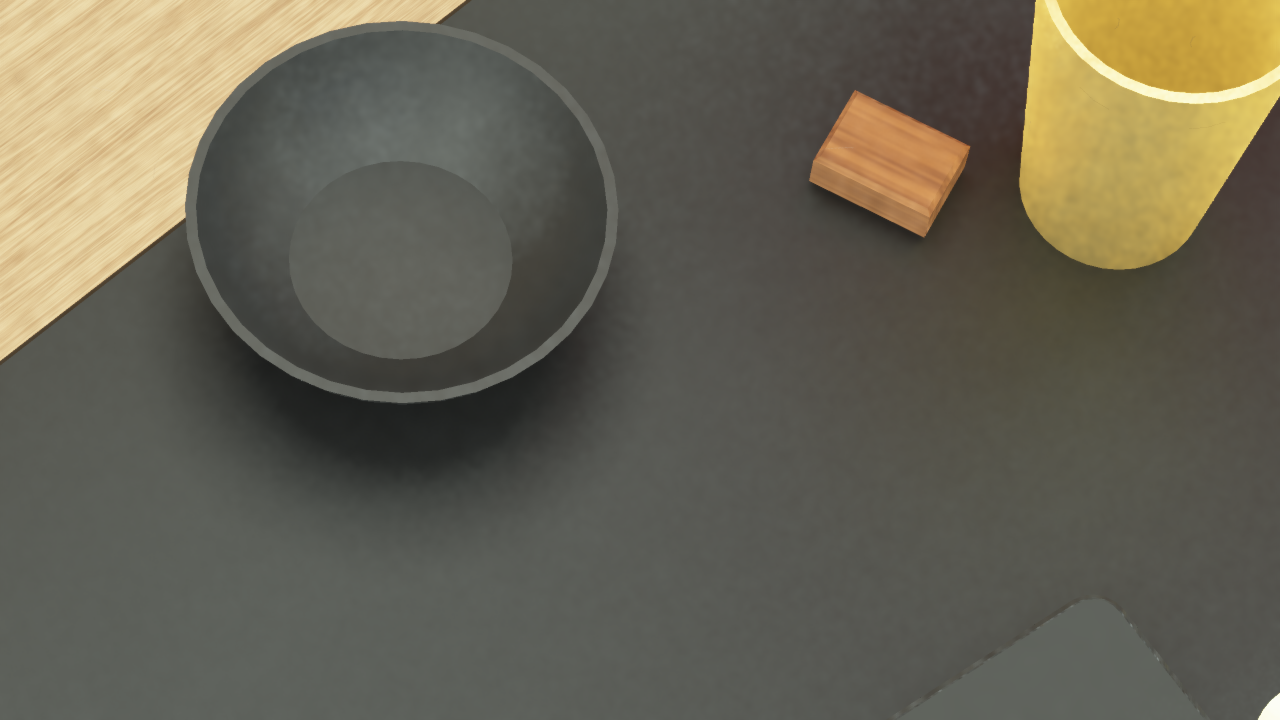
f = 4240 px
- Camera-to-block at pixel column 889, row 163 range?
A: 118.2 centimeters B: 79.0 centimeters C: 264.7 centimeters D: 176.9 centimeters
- A
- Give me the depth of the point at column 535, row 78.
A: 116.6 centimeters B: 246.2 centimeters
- A
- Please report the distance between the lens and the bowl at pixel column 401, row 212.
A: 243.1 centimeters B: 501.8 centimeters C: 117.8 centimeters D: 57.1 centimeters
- C
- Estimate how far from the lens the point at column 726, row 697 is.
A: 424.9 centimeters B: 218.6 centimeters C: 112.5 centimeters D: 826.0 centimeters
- C
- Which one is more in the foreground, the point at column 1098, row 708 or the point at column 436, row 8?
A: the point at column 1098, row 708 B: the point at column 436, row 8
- A
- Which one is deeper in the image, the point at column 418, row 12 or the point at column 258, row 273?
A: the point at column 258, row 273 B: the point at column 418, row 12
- B
